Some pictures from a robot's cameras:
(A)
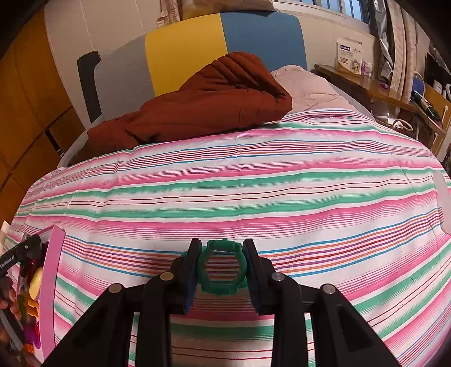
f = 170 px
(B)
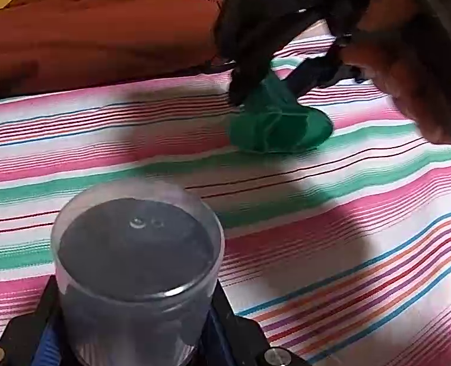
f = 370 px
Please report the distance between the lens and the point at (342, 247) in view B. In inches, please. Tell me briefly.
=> The depth is 7.3 inches.
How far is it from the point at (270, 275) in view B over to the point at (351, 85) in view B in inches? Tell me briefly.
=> Straight line: 10.9 inches.
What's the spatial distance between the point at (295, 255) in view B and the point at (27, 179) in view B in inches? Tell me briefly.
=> ~5.9 inches
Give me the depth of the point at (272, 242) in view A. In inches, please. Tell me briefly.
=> Looks like 6.9 inches.
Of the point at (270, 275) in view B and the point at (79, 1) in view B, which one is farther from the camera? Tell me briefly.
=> The point at (79, 1) in view B lies farther out.
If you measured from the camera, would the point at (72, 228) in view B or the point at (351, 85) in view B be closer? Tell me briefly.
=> The point at (72, 228) in view B is nearer.
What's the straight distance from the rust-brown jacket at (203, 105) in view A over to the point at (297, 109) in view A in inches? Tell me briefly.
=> It comes to 9.6 inches.
